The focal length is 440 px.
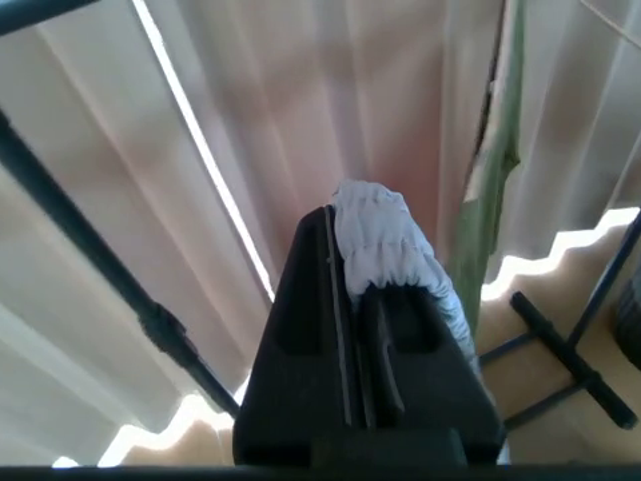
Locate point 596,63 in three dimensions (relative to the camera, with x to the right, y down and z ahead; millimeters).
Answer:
(455, -293, 725)

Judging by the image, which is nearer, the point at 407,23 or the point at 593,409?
the point at 407,23

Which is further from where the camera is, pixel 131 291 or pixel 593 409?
pixel 593 409

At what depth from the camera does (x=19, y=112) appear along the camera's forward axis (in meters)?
0.452

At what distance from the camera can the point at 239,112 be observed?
54.0 cm

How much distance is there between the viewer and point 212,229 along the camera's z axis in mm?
657

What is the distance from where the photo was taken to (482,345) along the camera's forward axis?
1.165 m

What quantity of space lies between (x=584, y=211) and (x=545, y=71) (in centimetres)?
51.2

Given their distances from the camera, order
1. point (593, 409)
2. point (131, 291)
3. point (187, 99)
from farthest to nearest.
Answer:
point (593, 409)
point (187, 99)
point (131, 291)

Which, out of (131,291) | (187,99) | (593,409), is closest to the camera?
(131,291)

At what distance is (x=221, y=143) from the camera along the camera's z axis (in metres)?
0.563

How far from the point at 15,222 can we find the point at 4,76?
0.189 metres

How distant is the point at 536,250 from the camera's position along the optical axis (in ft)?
3.768

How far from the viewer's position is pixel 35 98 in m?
0.447

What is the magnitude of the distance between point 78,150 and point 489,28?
0.570 meters

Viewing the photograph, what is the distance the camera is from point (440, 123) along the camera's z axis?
69.1 cm

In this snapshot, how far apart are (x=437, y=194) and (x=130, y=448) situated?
39.54 inches

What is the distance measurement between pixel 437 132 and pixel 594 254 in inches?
33.93

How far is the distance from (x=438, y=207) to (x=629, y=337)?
0.629 meters

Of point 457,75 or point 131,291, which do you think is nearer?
point 131,291

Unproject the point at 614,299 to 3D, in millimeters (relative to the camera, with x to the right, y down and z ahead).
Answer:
(783, 158, 1169)

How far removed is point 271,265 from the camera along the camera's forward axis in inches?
31.05

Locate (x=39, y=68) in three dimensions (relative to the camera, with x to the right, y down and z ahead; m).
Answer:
(-0.284, -0.173, 0.427)
